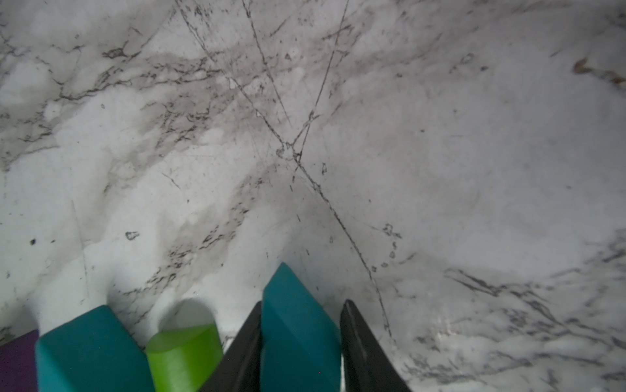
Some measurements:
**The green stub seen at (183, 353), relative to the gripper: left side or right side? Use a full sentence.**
Compared with the jaws, the green stub seen at (183, 353) is off to the left.

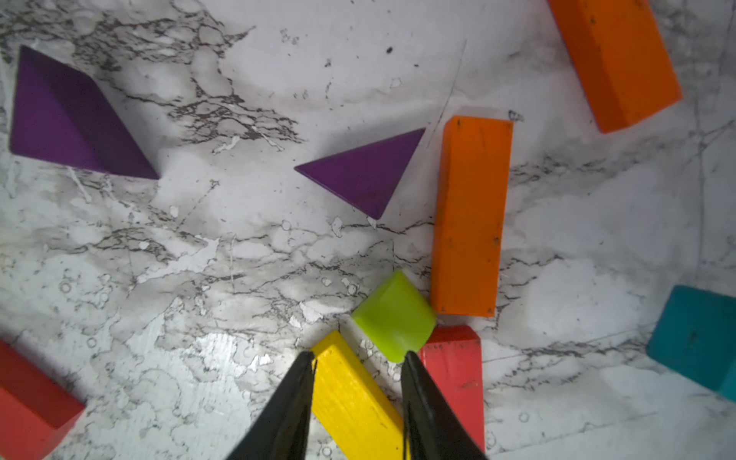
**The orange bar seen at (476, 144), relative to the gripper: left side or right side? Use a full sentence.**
Compared with the jaws, the orange bar seen at (476, 144) is off to the right.

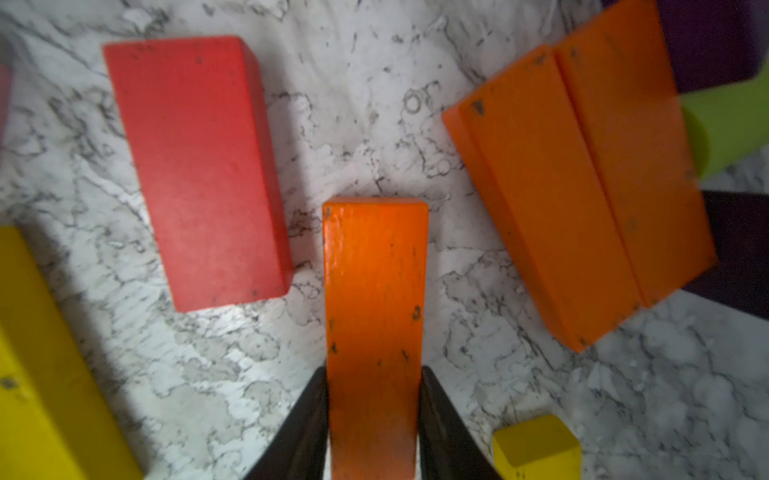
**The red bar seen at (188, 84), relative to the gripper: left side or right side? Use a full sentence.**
Compared with the jaws, the red bar seen at (188, 84) is off to the left.

